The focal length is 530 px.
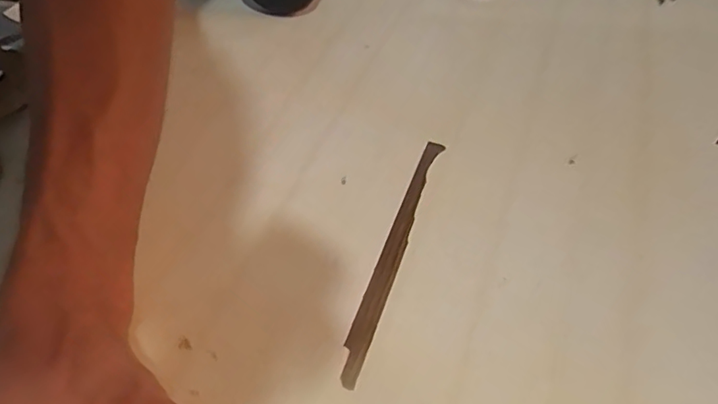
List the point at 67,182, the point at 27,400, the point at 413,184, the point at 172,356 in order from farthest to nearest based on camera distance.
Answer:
the point at 413,184, the point at 172,356, the point at 67,182, the point at 27,400

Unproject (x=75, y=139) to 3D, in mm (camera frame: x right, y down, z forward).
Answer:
(-129, -28, 233)

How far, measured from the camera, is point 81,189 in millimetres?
230

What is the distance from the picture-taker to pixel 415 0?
1.514ft

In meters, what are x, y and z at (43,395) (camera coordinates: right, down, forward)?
(-0.113, 0.069, 0.186)

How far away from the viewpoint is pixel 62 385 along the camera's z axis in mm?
191

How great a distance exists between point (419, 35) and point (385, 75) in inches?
2.09

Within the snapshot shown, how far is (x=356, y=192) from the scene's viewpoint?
320mm

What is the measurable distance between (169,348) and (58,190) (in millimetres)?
90

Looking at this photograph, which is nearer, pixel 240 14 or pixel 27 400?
pixel 27 400

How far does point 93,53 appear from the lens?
0.795ft

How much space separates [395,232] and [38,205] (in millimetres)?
179

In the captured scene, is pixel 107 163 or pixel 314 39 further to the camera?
pixel 314 39

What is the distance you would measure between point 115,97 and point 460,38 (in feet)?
0.90

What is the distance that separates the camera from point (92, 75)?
241 mm

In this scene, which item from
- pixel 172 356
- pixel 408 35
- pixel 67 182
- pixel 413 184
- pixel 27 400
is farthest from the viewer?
pixel 408 35

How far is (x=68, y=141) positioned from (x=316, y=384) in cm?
15.8

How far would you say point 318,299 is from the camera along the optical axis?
10.72 inches

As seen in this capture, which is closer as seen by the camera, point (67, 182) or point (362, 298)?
point (67, 182)

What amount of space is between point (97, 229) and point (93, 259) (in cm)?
1.4

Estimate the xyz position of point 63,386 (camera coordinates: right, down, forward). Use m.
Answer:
(-0.109, 0.068, 0.191)

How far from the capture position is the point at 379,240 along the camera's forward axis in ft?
0.98

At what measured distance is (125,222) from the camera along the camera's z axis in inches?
9.70
